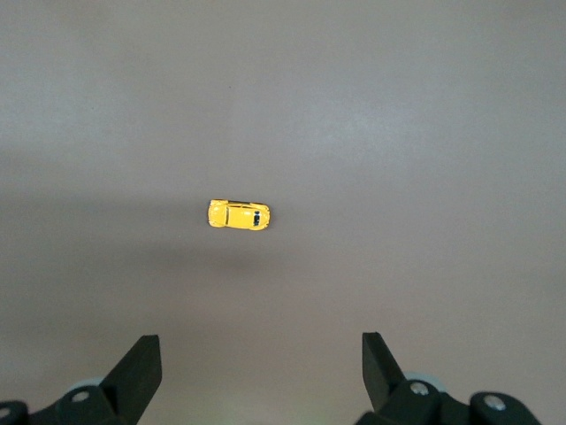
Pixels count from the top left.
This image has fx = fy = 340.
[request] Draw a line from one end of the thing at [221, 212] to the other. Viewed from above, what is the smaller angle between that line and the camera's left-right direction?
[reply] 2 degrees
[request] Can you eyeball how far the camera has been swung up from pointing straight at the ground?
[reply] 9 degrees
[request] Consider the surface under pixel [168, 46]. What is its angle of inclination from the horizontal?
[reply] 0 degrees
